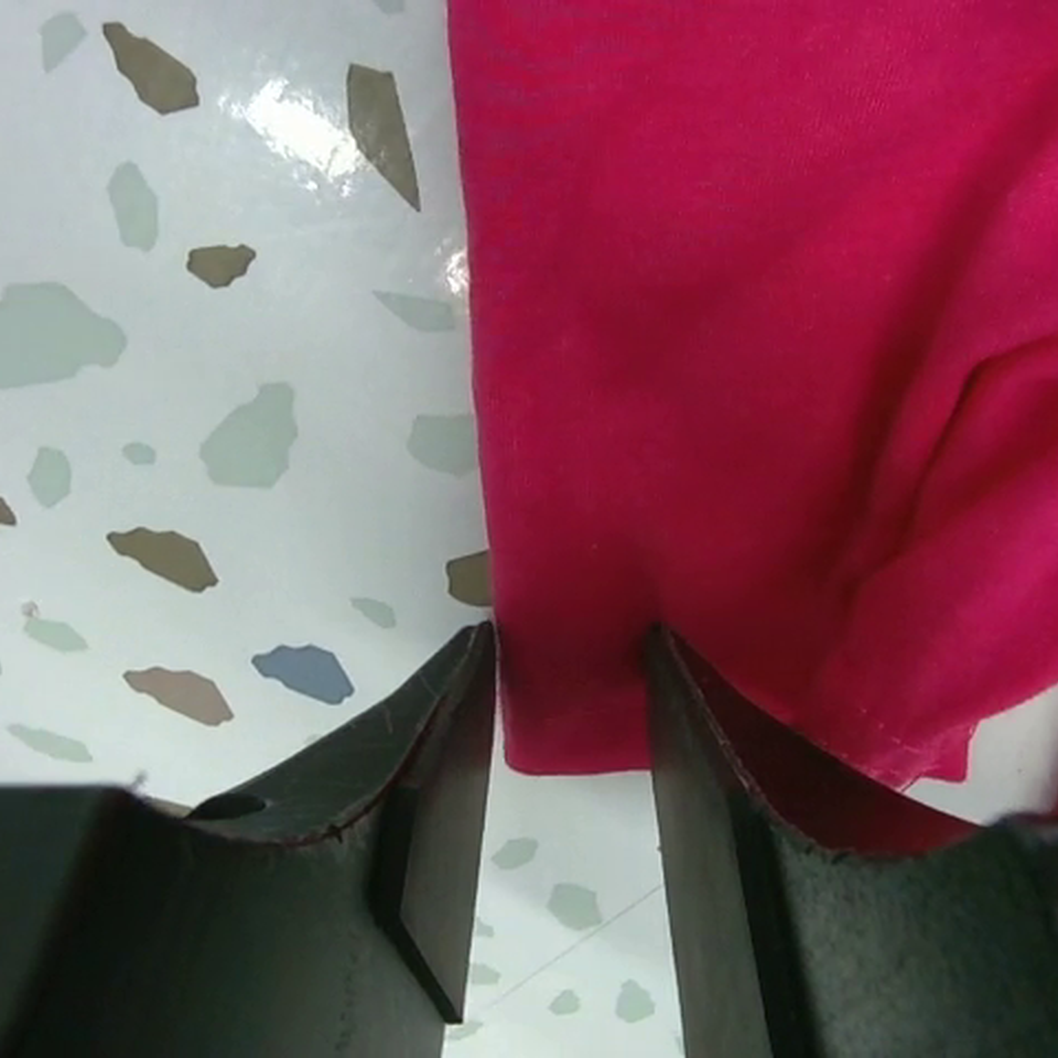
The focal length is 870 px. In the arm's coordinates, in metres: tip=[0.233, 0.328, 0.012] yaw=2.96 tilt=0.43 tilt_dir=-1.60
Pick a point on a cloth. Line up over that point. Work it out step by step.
Cloth: pixel (869, 298)
Going straight down, the gripper lands at: (567, 646)
Offset right in the image ≈ 0.043 m
Offset up in the image ≈ 0.060 m
Image right, in the arm's axes = (cos(yaw), sin(yaw)) = (cos(2.96), sin(2.96)) = (-0.984, 0.181)
Image up, in the arm's axes = (-sin(yaw), cos(yaw)) = (-0.181, -0.984)
Move = offset right × image right + offset up × image up = 0.043 × (-0.984, 0.181) + 0.060 × (-0.181, -0.984) = (-0.053, -0.051) m
New position = tip + move = (0.233, 0.328) + (-0.053, -0.051) = (0.180, 0.277) m
Distance to move = √((-0.053)² + (-0.051)²) = 0.074 m
Lined up before the move (within 0.02 m)? 0.074 ≥ 0.02, so no
